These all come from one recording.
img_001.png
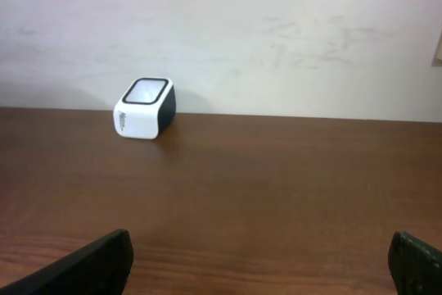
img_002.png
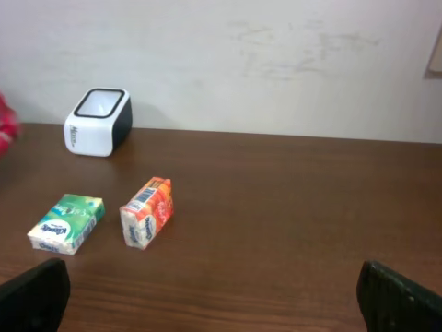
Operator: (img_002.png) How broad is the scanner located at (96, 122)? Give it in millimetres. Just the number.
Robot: 119
